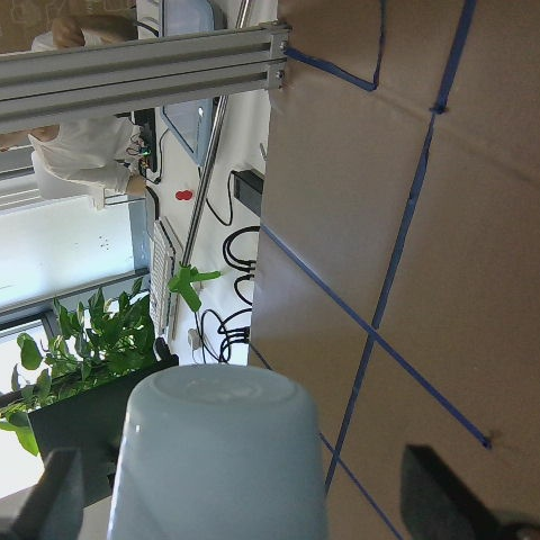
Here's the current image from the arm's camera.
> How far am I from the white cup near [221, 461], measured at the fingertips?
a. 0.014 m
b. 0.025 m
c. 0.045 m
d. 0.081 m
b.
